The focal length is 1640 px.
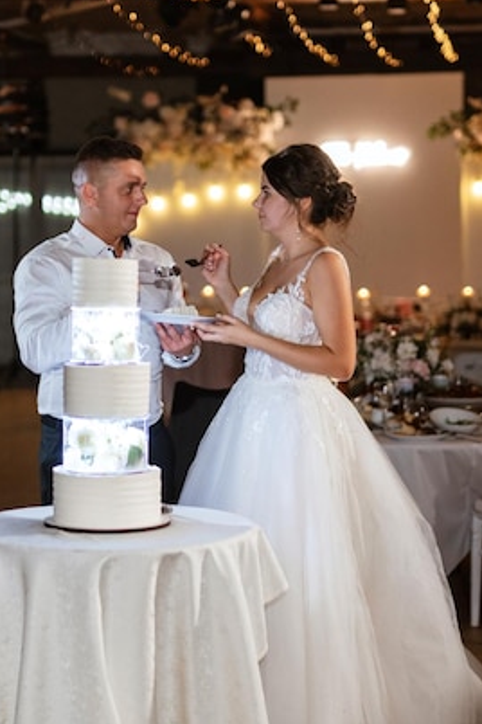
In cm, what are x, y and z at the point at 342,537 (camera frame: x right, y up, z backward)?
(27, -46, -434)

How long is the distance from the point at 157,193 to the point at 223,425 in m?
12.0

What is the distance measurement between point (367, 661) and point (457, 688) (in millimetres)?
371

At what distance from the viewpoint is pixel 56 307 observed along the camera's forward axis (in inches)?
171

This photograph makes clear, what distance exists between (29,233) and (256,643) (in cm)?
1638

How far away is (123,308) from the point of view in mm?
3690

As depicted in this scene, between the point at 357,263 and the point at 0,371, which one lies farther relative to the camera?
the point at 0,371

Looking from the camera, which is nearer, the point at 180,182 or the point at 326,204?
the point at 326,204

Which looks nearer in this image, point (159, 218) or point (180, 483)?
point (180, 483)

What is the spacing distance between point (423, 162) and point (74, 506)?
12.5m

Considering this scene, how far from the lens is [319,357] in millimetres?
4402

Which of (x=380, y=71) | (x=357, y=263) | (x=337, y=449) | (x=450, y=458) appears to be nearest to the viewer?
(x=337, y=449)

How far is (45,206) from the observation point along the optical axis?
1970 cm

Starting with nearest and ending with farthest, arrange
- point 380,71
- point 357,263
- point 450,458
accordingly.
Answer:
point 450,458
point 357,263
point 380,71

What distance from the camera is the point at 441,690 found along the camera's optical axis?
14.8 ft

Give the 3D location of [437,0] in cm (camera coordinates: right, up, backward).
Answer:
(196, 359, -1636)

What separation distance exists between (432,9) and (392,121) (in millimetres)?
1108

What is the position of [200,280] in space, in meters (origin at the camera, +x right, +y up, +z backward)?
(-0.40, 0.80, -16.02)

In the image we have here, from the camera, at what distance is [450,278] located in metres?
15.7

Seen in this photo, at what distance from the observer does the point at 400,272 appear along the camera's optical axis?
51.7ft

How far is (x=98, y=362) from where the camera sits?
12.1 feet

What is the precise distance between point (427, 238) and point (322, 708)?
11865mm

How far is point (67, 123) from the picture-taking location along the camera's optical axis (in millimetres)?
19549
